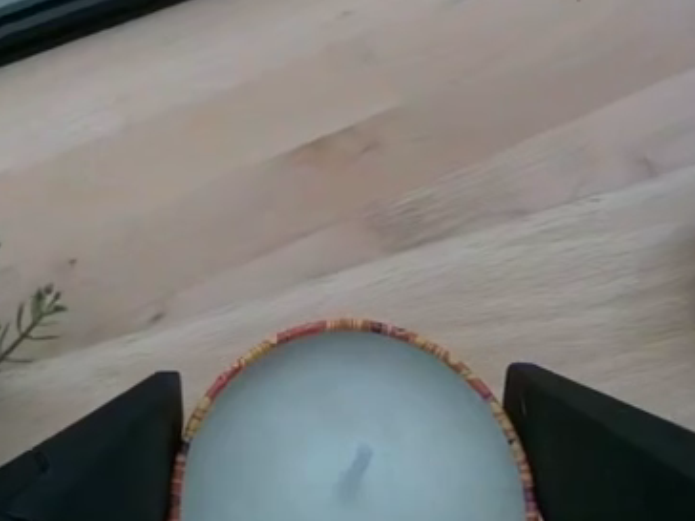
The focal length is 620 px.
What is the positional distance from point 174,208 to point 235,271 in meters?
0.046

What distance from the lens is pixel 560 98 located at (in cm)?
35.8

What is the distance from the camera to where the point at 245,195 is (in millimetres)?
313

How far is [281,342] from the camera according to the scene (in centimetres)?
10.4

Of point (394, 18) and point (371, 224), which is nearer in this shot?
point (371, 224)

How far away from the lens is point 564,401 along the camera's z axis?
0.297 ft

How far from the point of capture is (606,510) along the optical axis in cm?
8.1

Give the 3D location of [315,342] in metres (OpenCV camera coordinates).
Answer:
(-0.006, 0.014, 0.105)

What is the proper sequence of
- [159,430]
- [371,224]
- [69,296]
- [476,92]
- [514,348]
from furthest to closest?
[476,92]
[371,224]
[69,296]
[514,348]
[159,430]

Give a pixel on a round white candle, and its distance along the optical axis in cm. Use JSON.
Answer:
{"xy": [352, 476], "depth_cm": 10.0}

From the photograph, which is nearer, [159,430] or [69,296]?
[159,430]

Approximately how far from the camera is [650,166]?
349mm

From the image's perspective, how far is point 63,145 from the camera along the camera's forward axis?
1.014 feet

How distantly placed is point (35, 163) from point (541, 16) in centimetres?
29.6

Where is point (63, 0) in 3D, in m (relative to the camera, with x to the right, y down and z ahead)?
(-0.152, -0.140, 0.320)

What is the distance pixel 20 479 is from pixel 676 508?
7.1cm

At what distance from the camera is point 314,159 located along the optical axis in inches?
12.78

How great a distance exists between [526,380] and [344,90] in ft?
0.875
